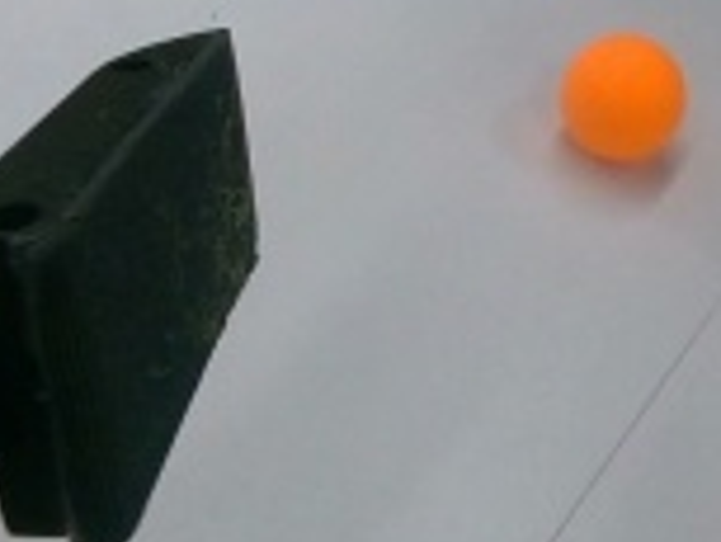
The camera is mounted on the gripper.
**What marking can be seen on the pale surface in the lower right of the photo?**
A thin, dark, straight line runs diagonally across it.

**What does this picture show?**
A plain orange ball rests on a pale grey surface, with a dark, angular gripper finger reaching in from the left.

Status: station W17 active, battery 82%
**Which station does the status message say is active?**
The active station is W17.

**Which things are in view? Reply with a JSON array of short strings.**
["orange ball", "dark gripper finger", "pale grey surface"]

**Tell me how far into the scene point (596, 346) sits, measured from the camera. Use cm. Tell me briefly.**
Point (596, 346) sits 28.0cm from the camera.

